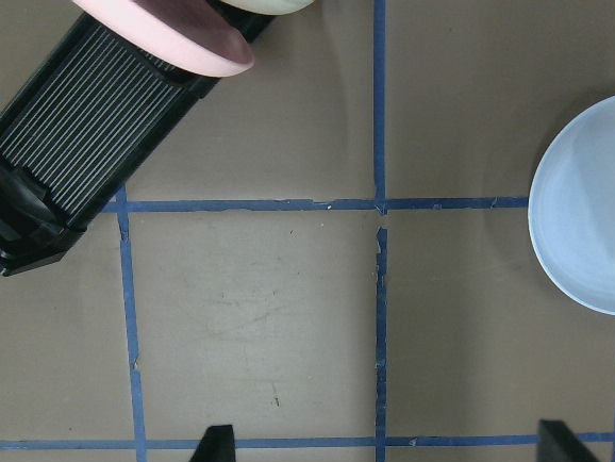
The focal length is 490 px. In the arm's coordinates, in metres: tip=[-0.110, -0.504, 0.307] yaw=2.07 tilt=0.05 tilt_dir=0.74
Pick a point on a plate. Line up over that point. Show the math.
Plate: at (582, 210)
Spot straight below the gripper: (354, 266)
Error right in the image ≈ 0.214 m
Error up in the image ≈ 0.048 m
Image right, in the arm's axes = (cos(yaw), sin(yaw)) = (cos(2.07), sin(2.07)) = (-0.479, 0.878)
Image up, in the arm's axes = (-sin(yaw), cos(yaw)) = (-0.878, -0.479)
Move = error right × image right + error up × image up = 0.214 × (-0.479, 0.878) + 0.048 × (-0.878, -0.479) = (-0.145, 0.165) m
Target = tip + move = (-0.110, -0.504) + (-0.145, 0.165) = (-0.255, -0.339) m
Length of the move = √((-0.145)² + 0.165²) = 0.220 m
Lined up before moving (within 0.02 m)? 0.220 ≥ 0.02, so no
